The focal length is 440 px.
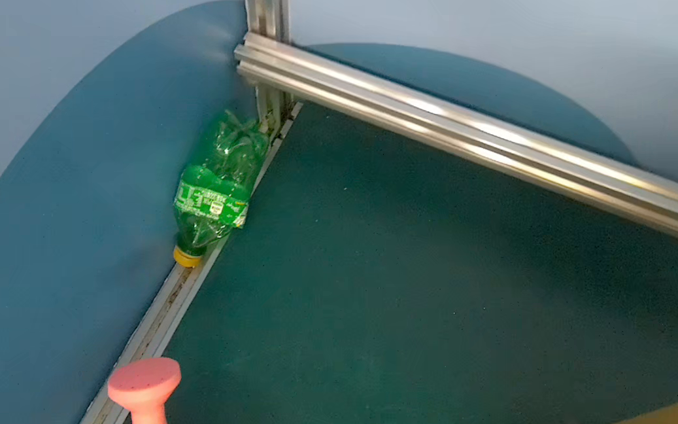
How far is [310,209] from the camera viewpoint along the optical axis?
1.487 feet

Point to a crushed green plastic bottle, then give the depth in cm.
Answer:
[219,188], 41.2 cm

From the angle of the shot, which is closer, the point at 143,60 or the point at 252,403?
the point at 143,60

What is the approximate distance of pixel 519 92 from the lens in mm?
395

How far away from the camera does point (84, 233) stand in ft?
0.965

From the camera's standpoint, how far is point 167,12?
292 millimetres

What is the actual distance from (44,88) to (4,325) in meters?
0.135

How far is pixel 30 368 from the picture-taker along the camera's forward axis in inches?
11.37

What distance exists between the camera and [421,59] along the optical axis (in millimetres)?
407

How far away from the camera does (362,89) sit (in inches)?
16.63

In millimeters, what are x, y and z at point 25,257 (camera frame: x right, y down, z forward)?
(-187, 25, 250)

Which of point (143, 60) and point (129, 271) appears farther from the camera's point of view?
point (129, 271)

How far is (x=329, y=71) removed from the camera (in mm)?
427

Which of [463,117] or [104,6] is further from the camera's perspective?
[463,117]

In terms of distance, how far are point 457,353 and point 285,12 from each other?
33.4 cm

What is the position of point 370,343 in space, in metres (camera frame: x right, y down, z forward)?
(0.026, 0.109, 0.401)

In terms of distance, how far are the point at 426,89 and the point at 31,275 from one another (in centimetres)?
35.5

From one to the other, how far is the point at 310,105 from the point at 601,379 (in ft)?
1.252
